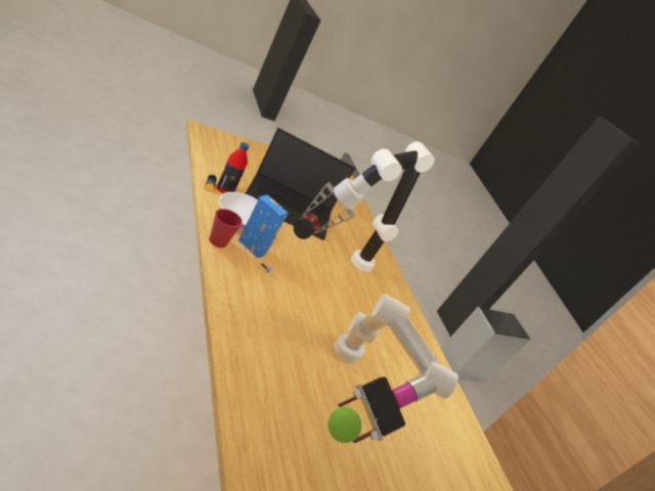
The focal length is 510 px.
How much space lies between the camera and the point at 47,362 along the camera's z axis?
164.3 centimetres

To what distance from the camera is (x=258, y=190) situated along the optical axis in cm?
183.1

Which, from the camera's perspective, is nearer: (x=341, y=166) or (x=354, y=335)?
(x=354, y=335)

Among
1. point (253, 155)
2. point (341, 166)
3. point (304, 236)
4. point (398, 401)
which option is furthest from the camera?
point (253, 155)

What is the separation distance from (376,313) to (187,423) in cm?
91.8

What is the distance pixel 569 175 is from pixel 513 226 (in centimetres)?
37.2

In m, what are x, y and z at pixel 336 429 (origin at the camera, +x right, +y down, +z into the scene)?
(0.017, 0.360, 0.996)

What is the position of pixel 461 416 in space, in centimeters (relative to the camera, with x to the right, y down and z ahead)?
(37.5, 48.2, 142.7)

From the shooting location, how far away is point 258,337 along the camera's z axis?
130.0 centimetres

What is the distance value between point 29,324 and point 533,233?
2181mm

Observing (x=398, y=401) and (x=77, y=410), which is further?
(x=77, y=410)

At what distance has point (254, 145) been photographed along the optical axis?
2121mm

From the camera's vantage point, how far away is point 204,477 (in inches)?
62.78

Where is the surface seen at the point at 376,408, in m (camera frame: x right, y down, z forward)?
(0.100, 0.335, 1.041)

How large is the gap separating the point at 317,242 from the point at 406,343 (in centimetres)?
71.4

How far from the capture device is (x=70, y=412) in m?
1.555

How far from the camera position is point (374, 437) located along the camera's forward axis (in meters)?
1.031

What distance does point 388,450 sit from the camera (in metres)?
1.214

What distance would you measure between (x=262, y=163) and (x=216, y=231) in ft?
1.708

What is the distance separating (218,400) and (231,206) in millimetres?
749

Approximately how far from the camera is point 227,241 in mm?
1496

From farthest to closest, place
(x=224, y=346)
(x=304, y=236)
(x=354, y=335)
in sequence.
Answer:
1. (x=304, y=236)
2. (x=354, y=335)
3. (x=224, y=346)
